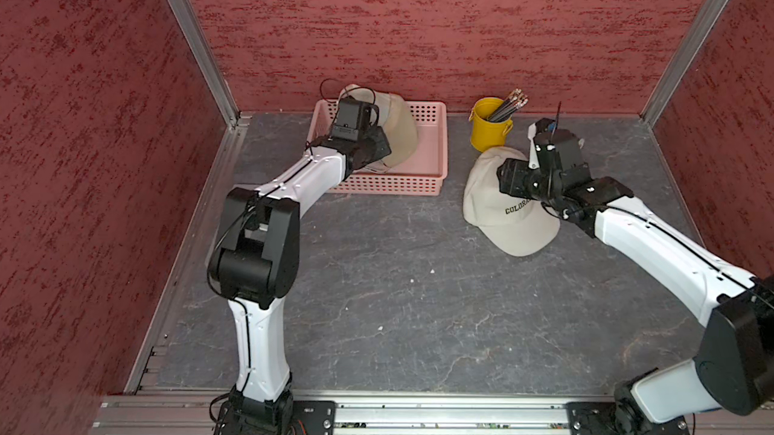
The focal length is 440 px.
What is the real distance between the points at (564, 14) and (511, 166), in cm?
46.1
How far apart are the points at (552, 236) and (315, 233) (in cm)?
53.7
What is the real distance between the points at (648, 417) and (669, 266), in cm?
28.4
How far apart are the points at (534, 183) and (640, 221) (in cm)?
21.2
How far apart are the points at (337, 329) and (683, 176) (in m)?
0.93
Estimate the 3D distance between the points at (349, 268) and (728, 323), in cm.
69.6
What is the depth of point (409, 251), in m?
0.97
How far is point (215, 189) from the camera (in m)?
1.11
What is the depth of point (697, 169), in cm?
106.9
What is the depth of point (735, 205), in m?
0.94
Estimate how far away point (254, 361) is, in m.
0.61
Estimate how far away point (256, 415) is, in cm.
65.3
